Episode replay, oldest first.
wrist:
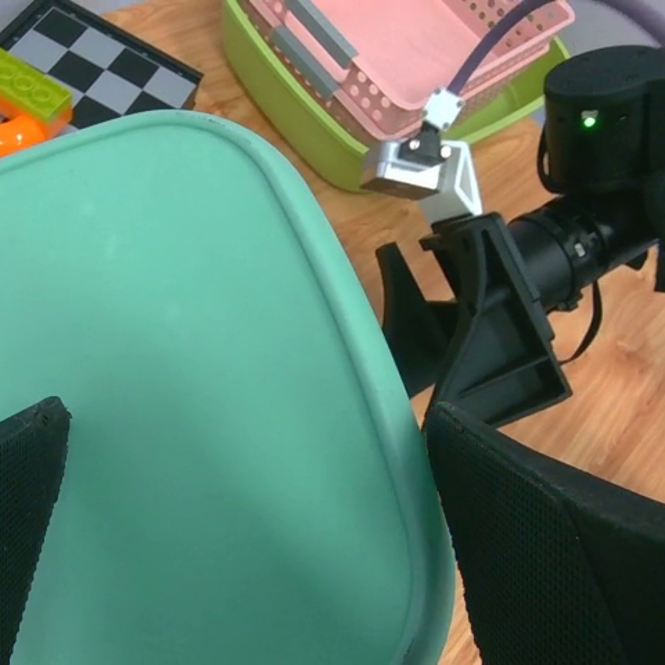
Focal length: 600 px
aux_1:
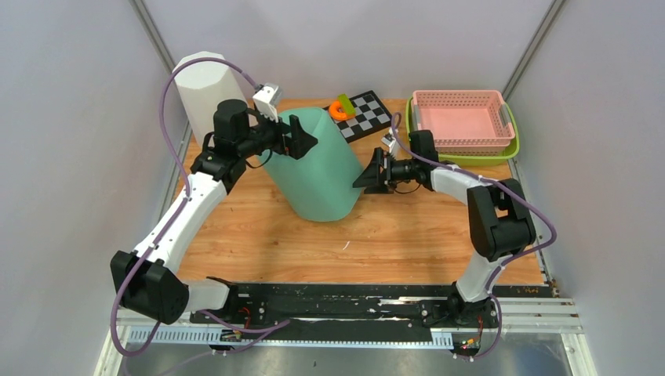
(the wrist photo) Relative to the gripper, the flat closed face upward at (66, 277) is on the left.
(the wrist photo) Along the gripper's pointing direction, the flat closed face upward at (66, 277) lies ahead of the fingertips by 28 millimeters.
